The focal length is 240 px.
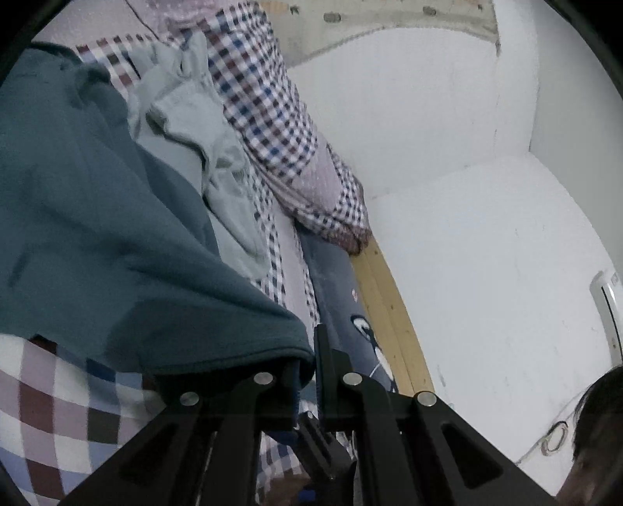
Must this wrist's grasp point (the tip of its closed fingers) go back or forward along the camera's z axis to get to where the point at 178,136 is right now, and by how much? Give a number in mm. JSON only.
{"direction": "forward", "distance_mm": 87}

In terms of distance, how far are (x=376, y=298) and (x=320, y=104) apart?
1.07 metres

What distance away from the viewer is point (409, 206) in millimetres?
1542

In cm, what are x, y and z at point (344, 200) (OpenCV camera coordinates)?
(17.1, -31.3, 104.1)

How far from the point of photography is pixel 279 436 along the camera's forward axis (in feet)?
0.49

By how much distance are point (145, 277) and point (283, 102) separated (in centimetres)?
75.6

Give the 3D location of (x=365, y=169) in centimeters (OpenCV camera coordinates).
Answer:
(37.9, -64.9, 141.2)

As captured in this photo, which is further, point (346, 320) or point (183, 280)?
point (346, 320)

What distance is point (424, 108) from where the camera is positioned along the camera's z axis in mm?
1079

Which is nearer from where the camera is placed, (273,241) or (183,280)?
(183,280)

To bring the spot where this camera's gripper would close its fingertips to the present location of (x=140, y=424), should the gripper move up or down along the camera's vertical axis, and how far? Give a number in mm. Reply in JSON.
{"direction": "down", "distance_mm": 77}

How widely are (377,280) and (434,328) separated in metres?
0.42

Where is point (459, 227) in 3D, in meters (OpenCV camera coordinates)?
(1.012, -0.280, 1.338)

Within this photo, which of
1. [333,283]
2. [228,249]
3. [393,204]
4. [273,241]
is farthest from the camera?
[393,204]

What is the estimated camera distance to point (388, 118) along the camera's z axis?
112.5cm

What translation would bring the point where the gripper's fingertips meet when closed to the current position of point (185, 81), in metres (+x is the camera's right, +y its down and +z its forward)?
(-0.190, -0.331, 0.122)

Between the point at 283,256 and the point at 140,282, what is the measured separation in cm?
64.3

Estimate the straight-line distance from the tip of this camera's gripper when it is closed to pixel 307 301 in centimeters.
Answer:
75.2

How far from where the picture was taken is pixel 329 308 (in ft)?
3.13

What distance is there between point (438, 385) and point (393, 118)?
1481mm

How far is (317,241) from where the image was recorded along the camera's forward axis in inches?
46.01

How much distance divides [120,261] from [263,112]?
27.10 inches

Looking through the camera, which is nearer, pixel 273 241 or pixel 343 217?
pixel 273 241

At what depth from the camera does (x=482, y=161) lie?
148.6 centimetres

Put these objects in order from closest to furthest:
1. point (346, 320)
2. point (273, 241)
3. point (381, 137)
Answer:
point (273, 241) < point (346, 320) < point (381, 137)

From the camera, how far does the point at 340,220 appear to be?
1073mm

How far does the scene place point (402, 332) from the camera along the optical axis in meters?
1.12
